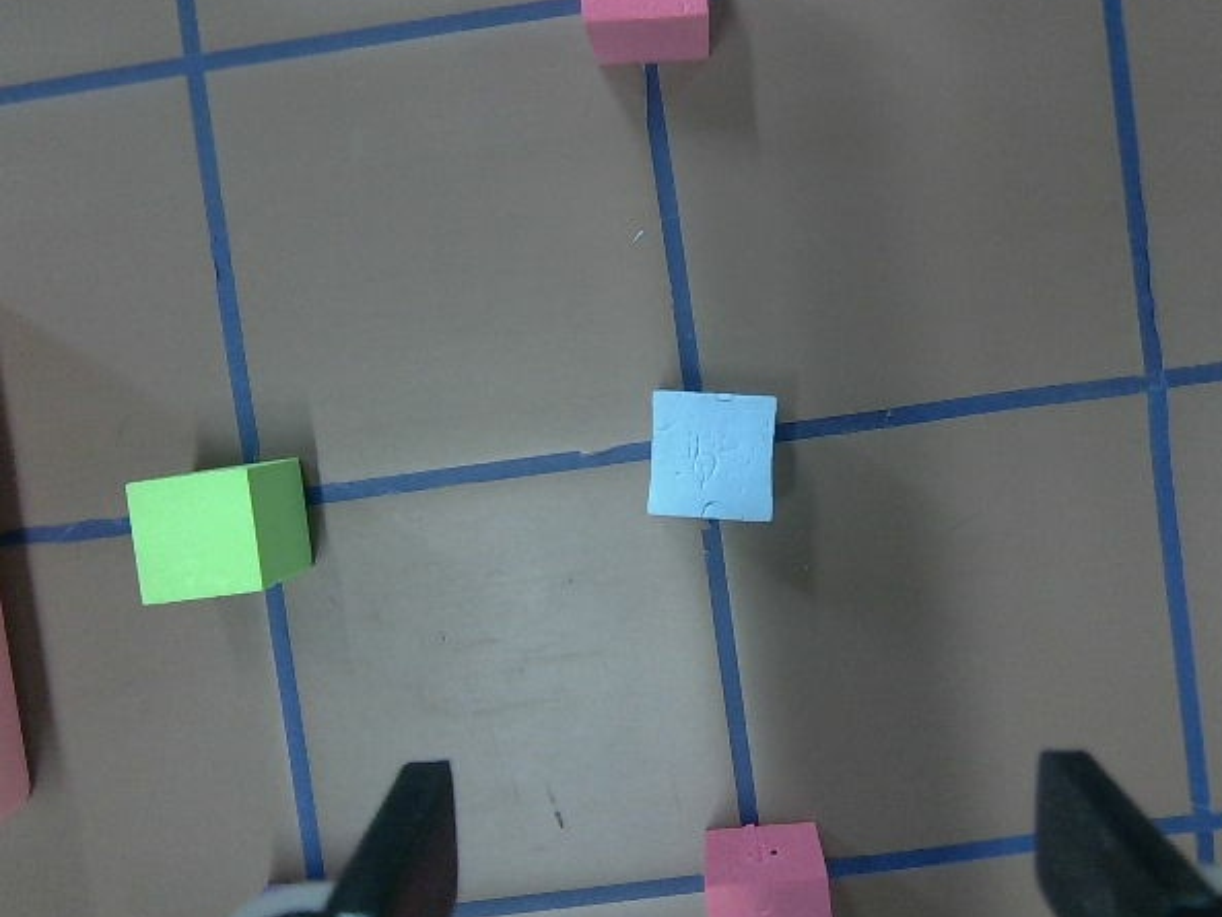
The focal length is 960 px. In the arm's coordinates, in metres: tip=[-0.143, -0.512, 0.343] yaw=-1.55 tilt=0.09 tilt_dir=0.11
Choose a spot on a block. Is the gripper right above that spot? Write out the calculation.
Block: pixel (221, 532)
Where the gripper would land: (700, 525)
Offset right in the image ≈ -0.228 m
Offset up in the image ≈ 0.007 m
Image right, in the arm's axes = (cos(yaw), sin(yaw)) = (cos(-1.55), sin(-1.55)) = (0.021, -1.000)
Image up, in the arm's axes = (-sin(yaw), cos(yaw)) = (1.000, 0.021)
Move = offset right × image right + offset up × image up = -0.228 × (0.021, -1.000) + 0.007 × (1.000, 0.021) = (0.002, 0.228) m
Target = tip + move = (-0.143, -0.512) + (0.002, 0.228) = (-0.141, -0.284) m
Distance to move = √(0.002² + 0.228²) = 0.228 m
Lined up (within 0.02 m)? 0.228 ≥ 0.02, so no
